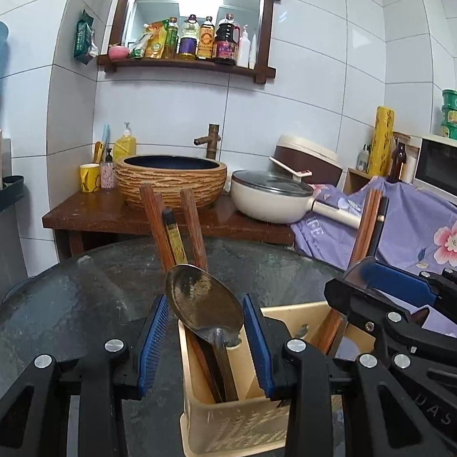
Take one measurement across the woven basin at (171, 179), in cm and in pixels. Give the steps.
Physical size ≈ 34.5 cm
Opposite edges: (116, 182), (224, 182)
Size in pixels = 224 − 116 = 108 px
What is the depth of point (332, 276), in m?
0.52
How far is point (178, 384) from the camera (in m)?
0.25
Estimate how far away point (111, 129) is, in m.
0.98
